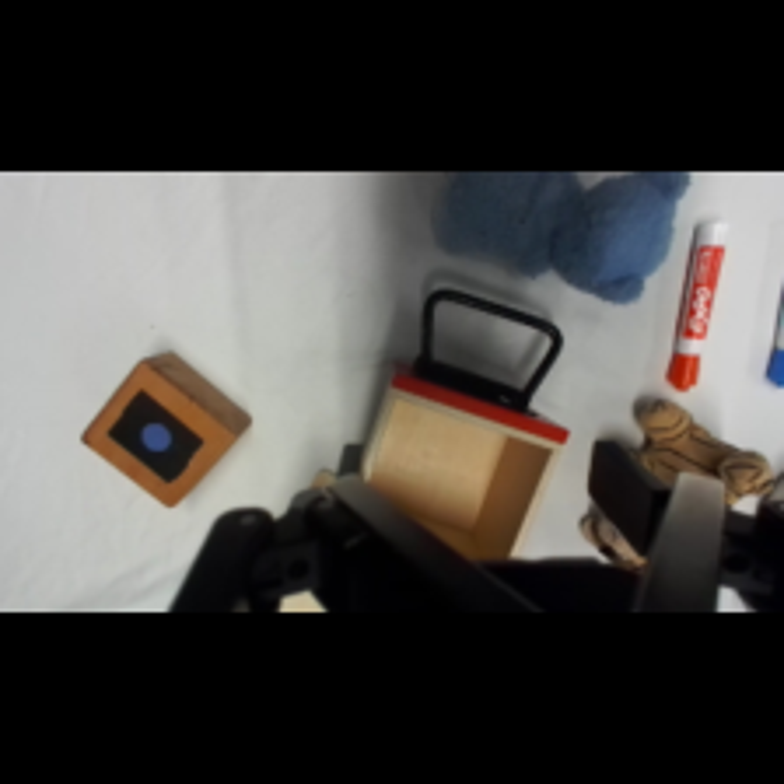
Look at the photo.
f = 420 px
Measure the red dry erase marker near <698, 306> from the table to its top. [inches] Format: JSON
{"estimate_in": 0.6}
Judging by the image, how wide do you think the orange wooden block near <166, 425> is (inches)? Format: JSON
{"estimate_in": 3.4}
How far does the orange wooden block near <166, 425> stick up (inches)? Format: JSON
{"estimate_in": 1.5}
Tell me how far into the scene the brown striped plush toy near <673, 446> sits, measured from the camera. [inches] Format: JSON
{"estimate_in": 13.0}
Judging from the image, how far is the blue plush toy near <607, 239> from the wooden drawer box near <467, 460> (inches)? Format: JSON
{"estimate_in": 7.3}
